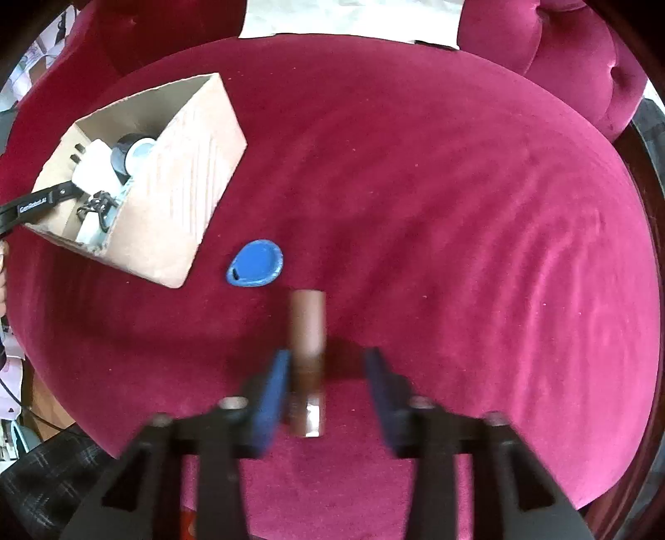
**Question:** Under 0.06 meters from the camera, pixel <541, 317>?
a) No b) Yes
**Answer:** a

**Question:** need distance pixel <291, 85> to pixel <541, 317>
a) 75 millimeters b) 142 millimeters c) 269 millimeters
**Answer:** c

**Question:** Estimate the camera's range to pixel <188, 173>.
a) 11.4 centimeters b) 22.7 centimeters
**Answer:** a

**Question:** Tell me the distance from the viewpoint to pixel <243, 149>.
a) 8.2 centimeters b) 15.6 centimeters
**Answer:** b

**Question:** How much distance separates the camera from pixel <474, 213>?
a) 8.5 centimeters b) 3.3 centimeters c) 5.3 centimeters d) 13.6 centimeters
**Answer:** d

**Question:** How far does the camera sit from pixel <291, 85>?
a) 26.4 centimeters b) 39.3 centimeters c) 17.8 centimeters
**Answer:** c

